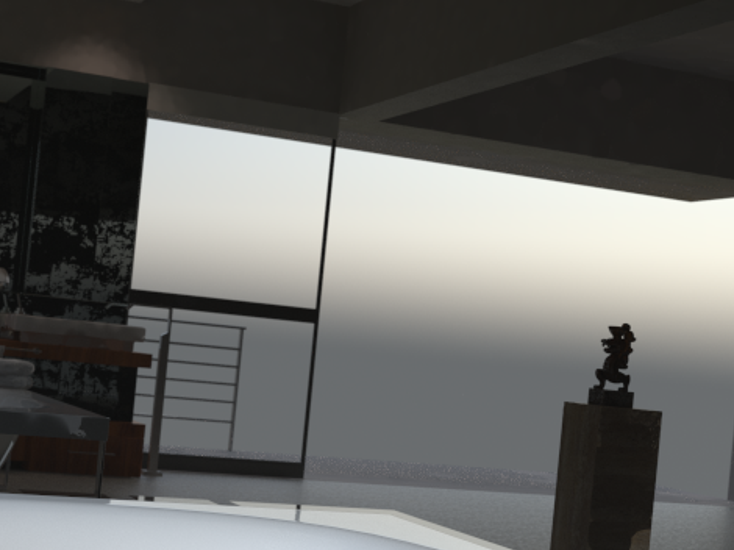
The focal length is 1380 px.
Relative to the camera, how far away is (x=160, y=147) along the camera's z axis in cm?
376

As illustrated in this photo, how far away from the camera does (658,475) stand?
441 cm

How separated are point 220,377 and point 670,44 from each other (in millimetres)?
1796

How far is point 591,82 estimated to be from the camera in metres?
4.33

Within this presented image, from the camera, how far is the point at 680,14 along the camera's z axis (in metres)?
4.47

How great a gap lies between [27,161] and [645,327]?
1.99 m

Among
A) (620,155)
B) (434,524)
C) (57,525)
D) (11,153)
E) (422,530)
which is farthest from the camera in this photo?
(620,155)

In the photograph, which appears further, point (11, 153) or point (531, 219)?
point (531, 219)

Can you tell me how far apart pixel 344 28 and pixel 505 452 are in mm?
1340

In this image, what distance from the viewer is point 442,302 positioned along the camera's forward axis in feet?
13.5

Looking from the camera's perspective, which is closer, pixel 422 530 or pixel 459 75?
pixel 422 530

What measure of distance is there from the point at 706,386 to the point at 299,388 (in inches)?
55.1

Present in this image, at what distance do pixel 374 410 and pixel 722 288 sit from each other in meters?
1.27

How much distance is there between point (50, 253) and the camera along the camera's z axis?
3633mm

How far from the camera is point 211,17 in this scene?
3.83m

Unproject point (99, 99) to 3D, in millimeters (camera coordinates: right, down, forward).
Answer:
(-717, -470, 3693)

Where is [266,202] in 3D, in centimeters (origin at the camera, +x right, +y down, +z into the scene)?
(-28, -20, 388)

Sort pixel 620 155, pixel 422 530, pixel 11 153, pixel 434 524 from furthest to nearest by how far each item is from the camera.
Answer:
pixel 620 155 → pixel 434 524 → pixel 11 153 → pixel 422 530

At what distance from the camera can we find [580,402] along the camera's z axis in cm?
430

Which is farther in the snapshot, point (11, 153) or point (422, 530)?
point (11, 153)

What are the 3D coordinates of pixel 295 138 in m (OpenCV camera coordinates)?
(-0.20, -0.38, 3.93)

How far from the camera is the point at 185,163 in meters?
3.79

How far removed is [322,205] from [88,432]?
923 mm
